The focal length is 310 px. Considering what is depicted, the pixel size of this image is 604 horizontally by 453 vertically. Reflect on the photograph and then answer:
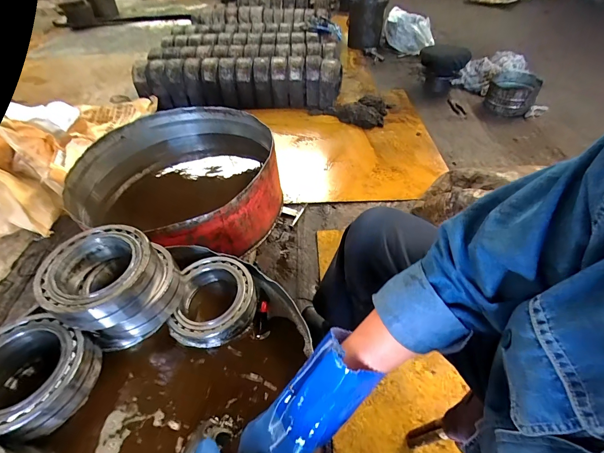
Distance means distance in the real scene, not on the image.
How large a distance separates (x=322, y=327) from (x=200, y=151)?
0.707 meters

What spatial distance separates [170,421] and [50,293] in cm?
25.5

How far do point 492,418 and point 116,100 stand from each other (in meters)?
1.932

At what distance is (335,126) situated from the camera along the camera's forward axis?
4.430 feet

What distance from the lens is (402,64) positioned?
138.7 cm

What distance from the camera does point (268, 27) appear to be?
156.2cm

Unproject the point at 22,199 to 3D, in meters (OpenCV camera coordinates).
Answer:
(-0.937, -0.090, 1.081)

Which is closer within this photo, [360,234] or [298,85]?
[360,234]

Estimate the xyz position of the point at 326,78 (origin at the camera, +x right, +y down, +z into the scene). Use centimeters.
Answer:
(10.6, -63.4, 132.2)

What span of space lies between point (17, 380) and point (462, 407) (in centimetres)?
73.1

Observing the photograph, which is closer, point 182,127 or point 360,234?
point 360,234

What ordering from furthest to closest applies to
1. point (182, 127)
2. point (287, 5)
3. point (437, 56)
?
point (287, 5) → point (437, 56) → point (182, 127)

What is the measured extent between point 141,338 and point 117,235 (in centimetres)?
18.3

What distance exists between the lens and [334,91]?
1.365 meters

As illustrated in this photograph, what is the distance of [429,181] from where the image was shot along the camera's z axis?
1142 millimetres

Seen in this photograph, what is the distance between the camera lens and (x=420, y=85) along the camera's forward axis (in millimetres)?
1347

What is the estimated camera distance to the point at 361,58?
1.460 m

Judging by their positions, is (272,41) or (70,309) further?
(272,41)

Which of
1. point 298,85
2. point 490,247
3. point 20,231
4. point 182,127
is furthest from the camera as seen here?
point 298,85

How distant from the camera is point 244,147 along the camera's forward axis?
1.051 metres

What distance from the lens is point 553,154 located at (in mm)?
1147

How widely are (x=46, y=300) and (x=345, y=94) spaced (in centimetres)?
132.1

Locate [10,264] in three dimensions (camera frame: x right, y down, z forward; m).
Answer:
(-0.929, 0.121, 1.033)
